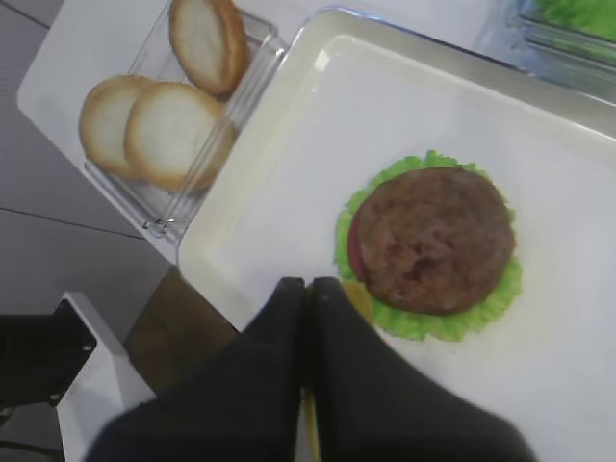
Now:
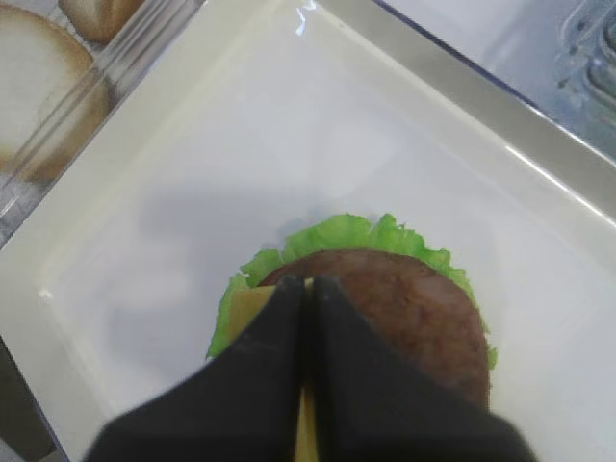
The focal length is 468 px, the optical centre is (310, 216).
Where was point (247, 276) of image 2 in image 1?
[349, 209]
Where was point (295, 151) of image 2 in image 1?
[362, 133]
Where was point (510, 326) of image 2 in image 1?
[523, 204]
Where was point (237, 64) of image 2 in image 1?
[311, 88]
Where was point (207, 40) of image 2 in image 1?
[291, 77]
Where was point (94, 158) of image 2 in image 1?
[232, 167]
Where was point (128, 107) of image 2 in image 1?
[248, 130]
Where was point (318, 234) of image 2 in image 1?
[388, 173]
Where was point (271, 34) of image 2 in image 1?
[331, 64]
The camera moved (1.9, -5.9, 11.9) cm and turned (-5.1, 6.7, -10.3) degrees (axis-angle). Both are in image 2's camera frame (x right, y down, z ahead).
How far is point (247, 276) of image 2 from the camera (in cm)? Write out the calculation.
Match in image 1: (349, 209)
Lens distortion: small
Without the rotation = (349, 209) rotated by (5.1, -6.7, 10.3) degrees = (299, 170)
Shift in y = 170 - 276 = -106 px
Pixels from centre = 170 - 216 = -46 px
Depth = (focal length · move down - pixels from centre · move ahead) / shift = (468 · (-5.9) - (-46) · 11.9) / (-106) = (-2761.2 - (-547.4)) / (-106) = -2213.8 / (-106) = 20.9 cm
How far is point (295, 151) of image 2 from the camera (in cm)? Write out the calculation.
Match in image 1: (362, 133)
Lens distortion: small
Without the rotation = (362, 133) rotated by (5.1, -6.7, 10.3) degrees = (326, 96)
Shift in y = 96 - 151 = -55 px
Pixels from centre = 96 - 216 = -120 px
Depth = (focal length · move down - pixels from centre · move ahead) / shift = (468 · (-5.9) - (-120) · 11.9) / (-55) = (-2761.2 - (-1428)) / (-55) = -1333.2 / (-55) = 24.2 cm
